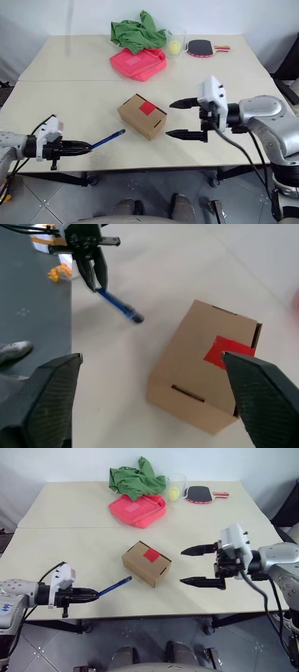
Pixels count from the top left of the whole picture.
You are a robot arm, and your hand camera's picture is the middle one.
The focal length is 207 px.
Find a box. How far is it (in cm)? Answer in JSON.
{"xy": [204, 367], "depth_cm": 22.7}
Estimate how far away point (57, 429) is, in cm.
7.1
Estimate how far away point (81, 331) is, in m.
0.331
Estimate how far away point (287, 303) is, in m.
0.394
